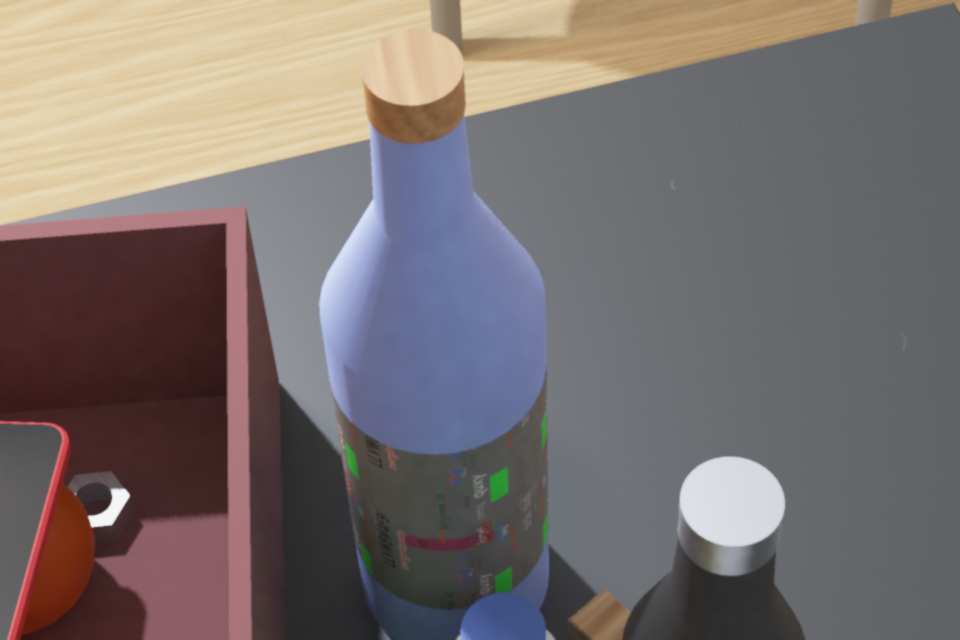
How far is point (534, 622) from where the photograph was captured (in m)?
0.749

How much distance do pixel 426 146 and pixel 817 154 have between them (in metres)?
0.400

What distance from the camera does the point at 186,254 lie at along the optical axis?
83.7 centimetres

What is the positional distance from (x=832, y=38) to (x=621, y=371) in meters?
0.223

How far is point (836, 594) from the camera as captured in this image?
0.855 m

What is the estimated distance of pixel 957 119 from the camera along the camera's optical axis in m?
1.001

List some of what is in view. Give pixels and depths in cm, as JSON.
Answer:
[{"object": "bottle", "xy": [436, 363], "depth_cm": 68.8}]

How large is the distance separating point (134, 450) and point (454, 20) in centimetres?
108.6

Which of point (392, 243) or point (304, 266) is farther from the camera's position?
point (304, 266)

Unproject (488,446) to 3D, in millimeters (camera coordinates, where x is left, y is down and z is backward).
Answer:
(-3, 43, -727)

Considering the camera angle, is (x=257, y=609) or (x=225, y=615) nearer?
(x=257, y=609)

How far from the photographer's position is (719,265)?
0.955 m

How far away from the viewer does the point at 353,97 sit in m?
1.947

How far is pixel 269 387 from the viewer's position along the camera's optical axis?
87.1cm

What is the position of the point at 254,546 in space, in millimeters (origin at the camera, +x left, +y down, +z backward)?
(80, 80, -753)

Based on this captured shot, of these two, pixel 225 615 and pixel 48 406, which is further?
pixel 48 406

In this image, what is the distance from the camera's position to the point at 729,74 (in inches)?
40.24

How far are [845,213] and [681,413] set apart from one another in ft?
0.440
